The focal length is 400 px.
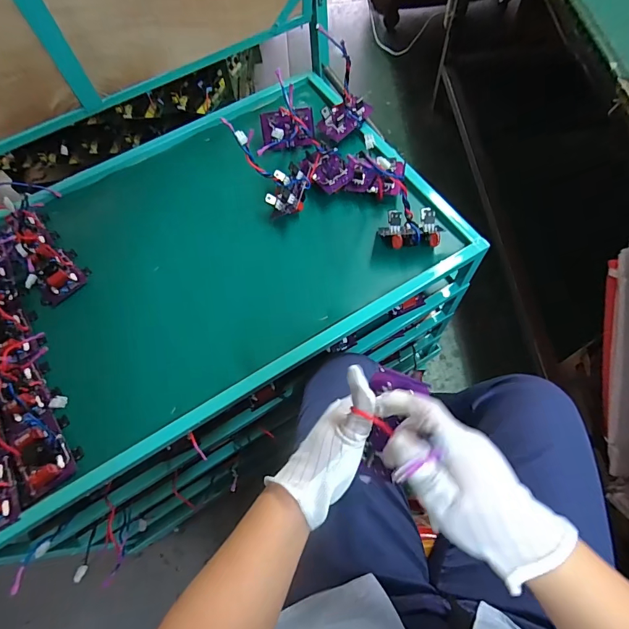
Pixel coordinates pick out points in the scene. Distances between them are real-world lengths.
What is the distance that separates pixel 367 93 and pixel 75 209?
4.572 ft

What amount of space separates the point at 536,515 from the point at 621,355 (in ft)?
2.02

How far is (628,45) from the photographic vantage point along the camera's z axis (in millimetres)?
656

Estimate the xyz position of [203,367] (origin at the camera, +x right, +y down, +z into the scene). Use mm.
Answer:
(-173, 83, 630)

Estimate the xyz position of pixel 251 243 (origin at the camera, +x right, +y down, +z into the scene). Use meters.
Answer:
(-0.109, -0.121, 0.693)

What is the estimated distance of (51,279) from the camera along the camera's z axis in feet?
2.14

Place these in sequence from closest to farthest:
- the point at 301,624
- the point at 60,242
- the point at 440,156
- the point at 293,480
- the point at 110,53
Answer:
the point at 293,480
the point at 301,624
the point at 110,53
the point at 60,242
the point at 440,156

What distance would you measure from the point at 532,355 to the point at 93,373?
0.95 metres

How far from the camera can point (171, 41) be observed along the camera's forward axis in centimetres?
65.0

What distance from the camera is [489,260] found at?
1.17 metres

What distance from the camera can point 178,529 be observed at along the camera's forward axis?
39.66 inches

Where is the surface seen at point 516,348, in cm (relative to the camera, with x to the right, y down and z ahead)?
(56.9, 9.7, 113.8)

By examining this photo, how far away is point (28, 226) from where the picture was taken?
0.71 m

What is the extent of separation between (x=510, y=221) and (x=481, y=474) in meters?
1.04

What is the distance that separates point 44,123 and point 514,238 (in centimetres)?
112.8

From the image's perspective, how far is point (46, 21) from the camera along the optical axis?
536 mm

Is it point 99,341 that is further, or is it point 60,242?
point 60,242

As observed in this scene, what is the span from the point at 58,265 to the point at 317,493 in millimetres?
586

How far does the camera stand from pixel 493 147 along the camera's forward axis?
1.18m

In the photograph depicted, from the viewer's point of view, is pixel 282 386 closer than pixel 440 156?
Yes

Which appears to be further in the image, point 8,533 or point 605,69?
point 605,69

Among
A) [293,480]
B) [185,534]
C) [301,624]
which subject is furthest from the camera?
[185,534]

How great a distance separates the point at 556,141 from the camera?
1.02 meters
